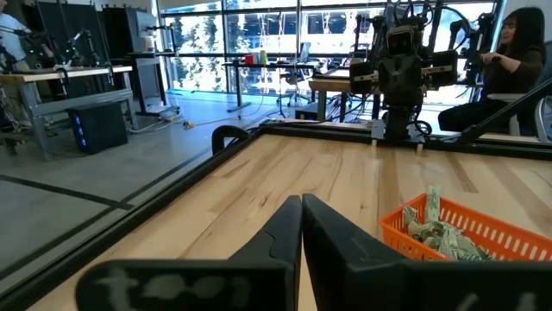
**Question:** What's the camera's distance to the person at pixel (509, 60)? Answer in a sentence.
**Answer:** Along the camera's viewing axis, the person at pixel (509, 60) is 73.1 inches out.

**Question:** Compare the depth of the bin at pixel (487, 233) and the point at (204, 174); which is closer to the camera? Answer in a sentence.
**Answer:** Out of the bin at pixel (487, 233) and the point at (204, 174), closest to the camera is the bin at pixel (487, 233).

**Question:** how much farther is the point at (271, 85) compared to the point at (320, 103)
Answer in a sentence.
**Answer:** Subtracting the depth of the point at (320, 103) from that of the point at (271, 85) gives 103.2 inches.

